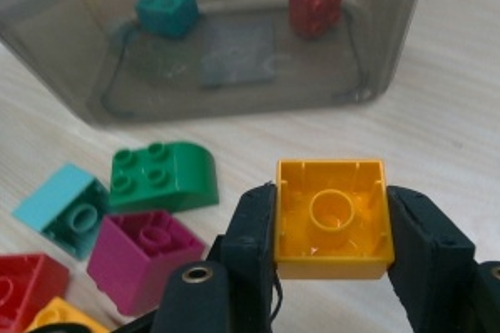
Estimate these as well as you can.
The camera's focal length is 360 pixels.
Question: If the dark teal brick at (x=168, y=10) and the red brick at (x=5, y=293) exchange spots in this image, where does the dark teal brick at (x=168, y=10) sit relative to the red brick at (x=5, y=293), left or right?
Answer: left

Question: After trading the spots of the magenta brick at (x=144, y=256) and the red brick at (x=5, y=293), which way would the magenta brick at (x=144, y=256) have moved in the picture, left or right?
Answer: left

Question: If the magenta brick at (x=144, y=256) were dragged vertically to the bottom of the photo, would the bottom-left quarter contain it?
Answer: yes

